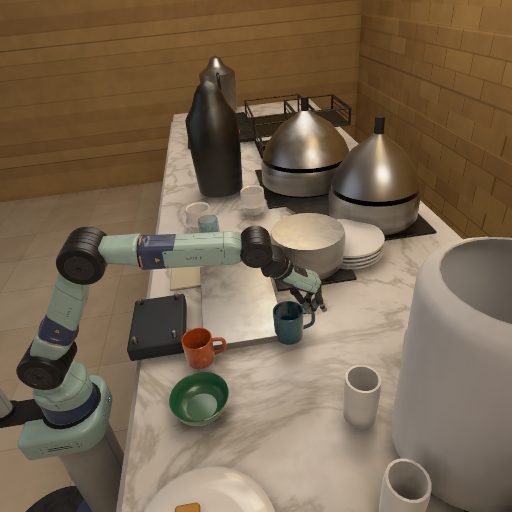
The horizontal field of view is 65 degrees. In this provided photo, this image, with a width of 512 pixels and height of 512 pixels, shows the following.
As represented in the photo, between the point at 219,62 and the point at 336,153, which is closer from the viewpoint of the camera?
the point at 336,153

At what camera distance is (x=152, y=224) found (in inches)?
147.58

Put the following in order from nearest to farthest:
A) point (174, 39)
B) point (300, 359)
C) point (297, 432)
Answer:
point (297, 432) → point (300, 359) → point (174, 39)

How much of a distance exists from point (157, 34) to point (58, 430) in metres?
3.73

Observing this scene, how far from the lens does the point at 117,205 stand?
4152 mm

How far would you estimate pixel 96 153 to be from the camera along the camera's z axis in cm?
432.0

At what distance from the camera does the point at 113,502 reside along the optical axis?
4.499 feet

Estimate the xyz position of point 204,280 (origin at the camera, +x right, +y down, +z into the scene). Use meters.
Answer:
(-0.178, 0.085, 1.398)

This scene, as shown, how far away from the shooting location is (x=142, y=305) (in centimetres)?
127.4

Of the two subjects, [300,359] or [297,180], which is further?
[297,180]

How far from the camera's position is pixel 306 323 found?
1.22m

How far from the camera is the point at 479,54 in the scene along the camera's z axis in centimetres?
235.6

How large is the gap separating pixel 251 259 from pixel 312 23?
3825mm

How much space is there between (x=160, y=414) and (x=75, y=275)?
1.318 ft

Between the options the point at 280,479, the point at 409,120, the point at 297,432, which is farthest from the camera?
the point at 409,120

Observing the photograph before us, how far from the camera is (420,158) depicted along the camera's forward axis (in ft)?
10.51

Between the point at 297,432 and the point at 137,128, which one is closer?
the point at 297,432

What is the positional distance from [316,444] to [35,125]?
14.216 feet

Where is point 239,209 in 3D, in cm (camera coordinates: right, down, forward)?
(-7.6, -21.6, 187.4)

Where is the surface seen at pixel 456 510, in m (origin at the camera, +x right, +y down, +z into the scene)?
(0.382, 0.484, 0.769)

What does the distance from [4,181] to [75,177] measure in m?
0.73

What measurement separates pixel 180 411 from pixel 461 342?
2.220 ft

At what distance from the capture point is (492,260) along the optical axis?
771mm
